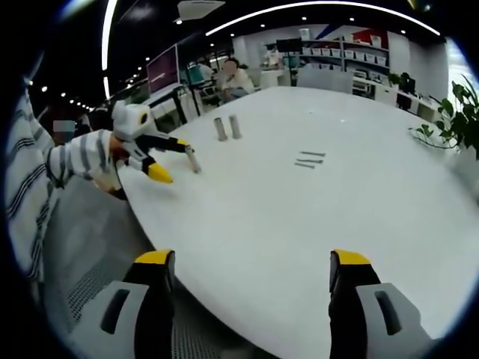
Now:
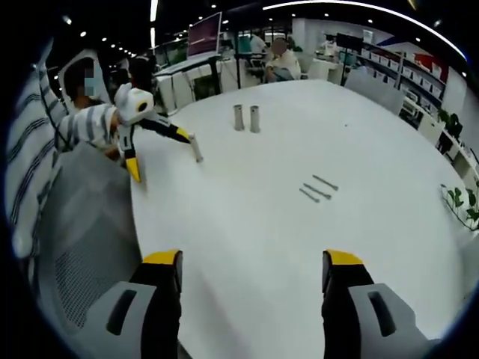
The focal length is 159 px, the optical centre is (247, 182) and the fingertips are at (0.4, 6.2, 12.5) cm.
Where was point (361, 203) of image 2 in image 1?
[348, 159]
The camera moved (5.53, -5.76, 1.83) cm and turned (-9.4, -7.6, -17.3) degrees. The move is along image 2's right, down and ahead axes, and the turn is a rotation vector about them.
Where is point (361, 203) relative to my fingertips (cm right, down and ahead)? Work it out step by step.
Same point in image 1: (348, 159)
Lens distortion: too large to triangulate
Depth by eye ≈ 22.3 cm
Right of the camera ≈ 19.9 cm
Down from the camera ≈ 3.6 cm
Offset = (right, down, depth) − fingertips = (19.9, 3.6, 22.3) − (0.4, 6.2, 12.5) = (19.5, -2.6, 9.8) cm
Is that point where the fingertips would close? no
